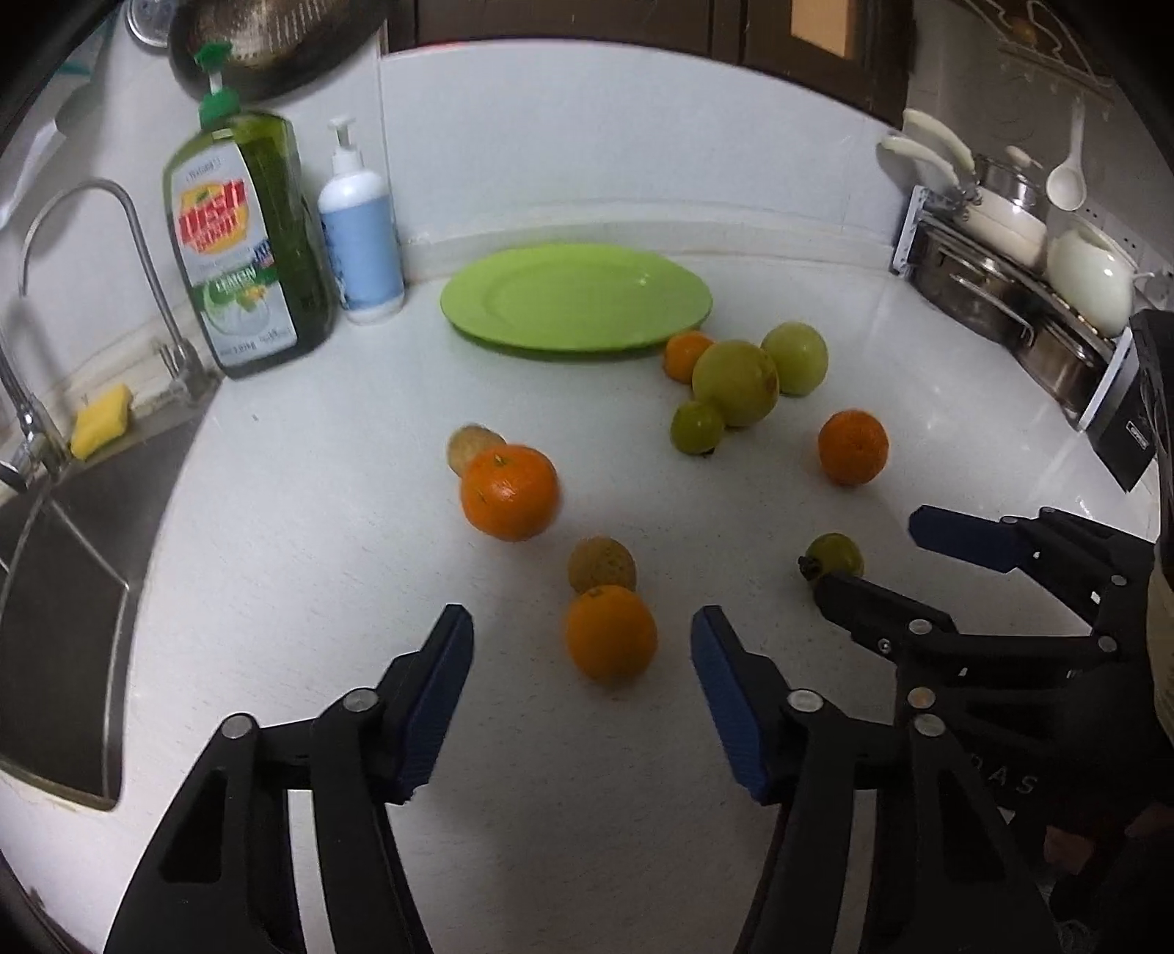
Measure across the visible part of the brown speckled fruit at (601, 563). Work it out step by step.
Actual size ~ 2.6 cm
Endpoints: (567, 566), (634, 562)
Size in pixels = sqrt((634 - 567)**2 + (566 - 562)**2) = 67 px
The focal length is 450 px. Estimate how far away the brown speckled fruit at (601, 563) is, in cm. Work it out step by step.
Depth = focal length * actual size / size in pixels = 450 * 2.6 / 67 = 17.5 cm
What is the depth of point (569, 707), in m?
0.15
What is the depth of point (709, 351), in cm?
23.3
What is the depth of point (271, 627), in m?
0.16
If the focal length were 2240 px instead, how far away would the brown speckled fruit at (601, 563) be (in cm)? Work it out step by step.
Depth = focal length * actual size / size in pixels = 2240 * 2.6 / 67 = 86.9 cm
